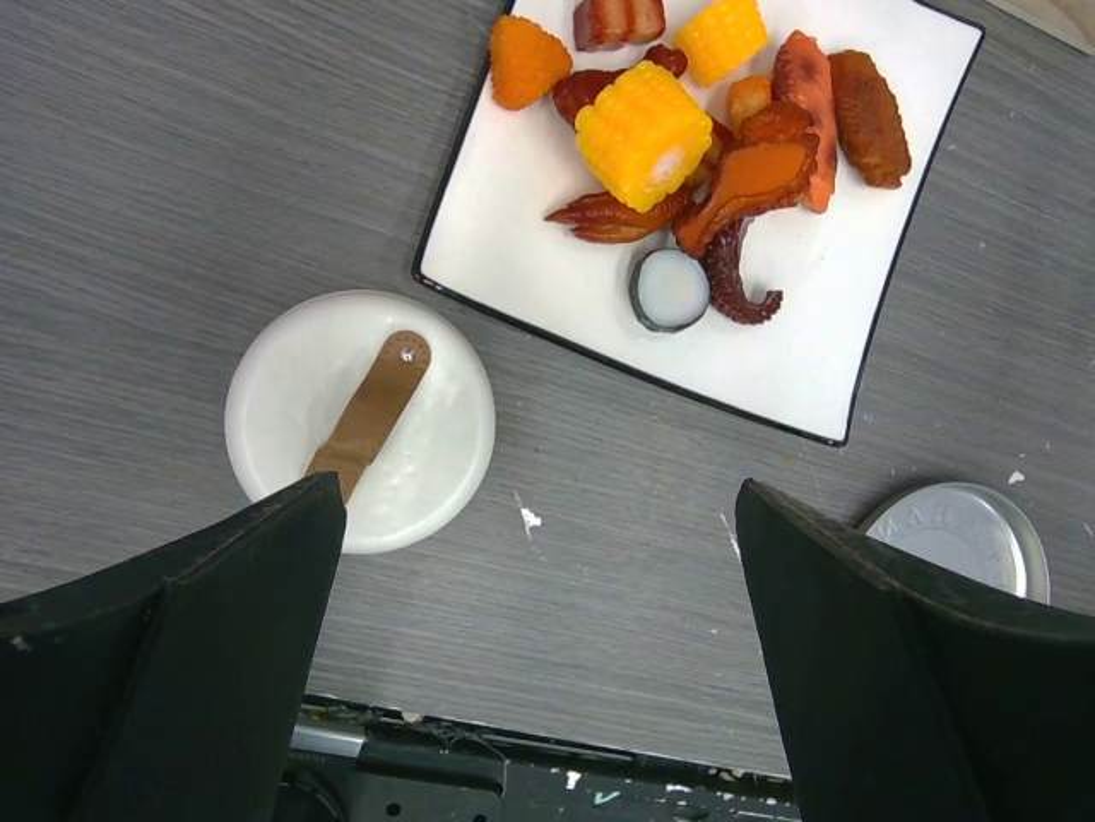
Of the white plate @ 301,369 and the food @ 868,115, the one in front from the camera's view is the white plate.
